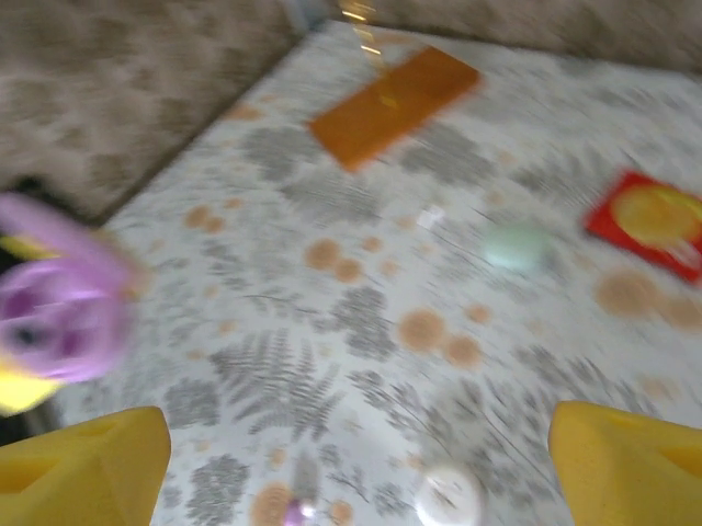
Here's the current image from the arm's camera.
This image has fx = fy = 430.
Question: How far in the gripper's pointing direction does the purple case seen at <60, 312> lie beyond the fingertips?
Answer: 6.8 cm

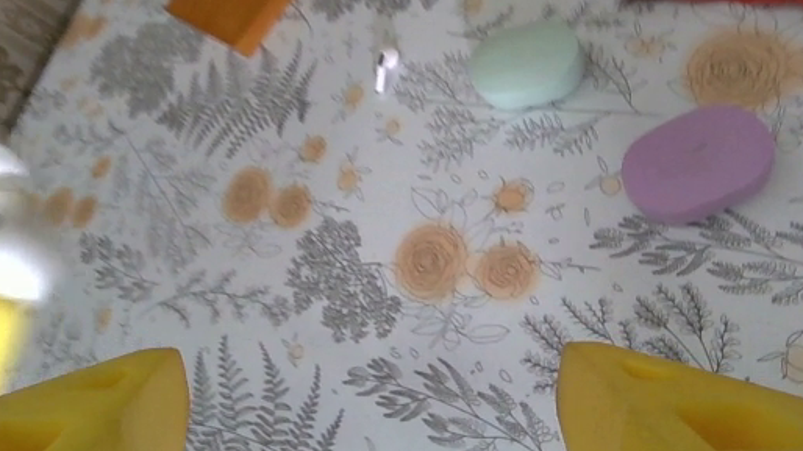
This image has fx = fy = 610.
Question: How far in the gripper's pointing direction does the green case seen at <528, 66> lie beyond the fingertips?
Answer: 23.0 cm

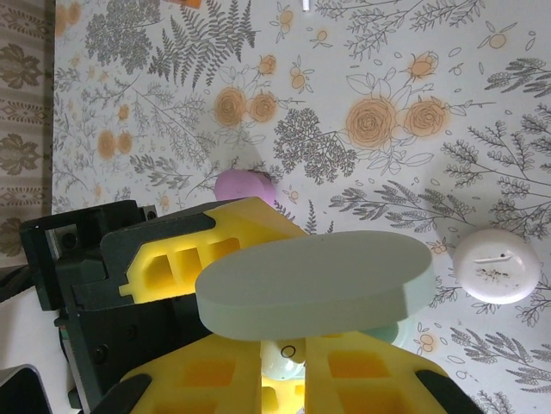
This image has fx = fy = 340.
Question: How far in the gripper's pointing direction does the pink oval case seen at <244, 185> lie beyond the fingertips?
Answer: 21.6 cm

